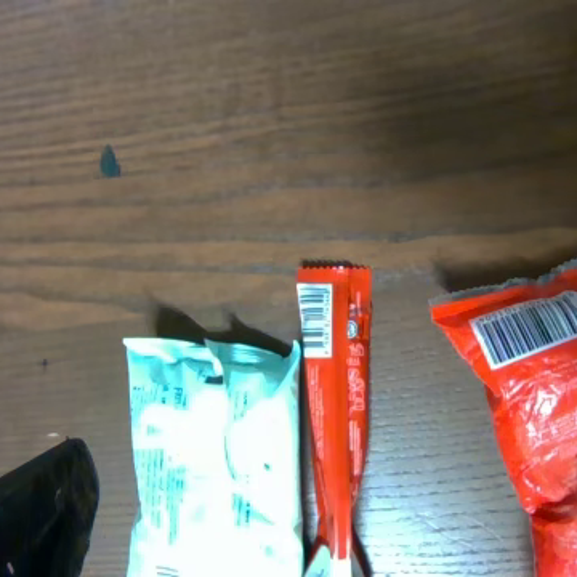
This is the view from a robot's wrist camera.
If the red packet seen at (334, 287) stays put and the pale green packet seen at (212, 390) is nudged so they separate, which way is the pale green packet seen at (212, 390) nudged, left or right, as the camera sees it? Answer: left
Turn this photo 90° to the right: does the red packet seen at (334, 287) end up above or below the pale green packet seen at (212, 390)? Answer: below
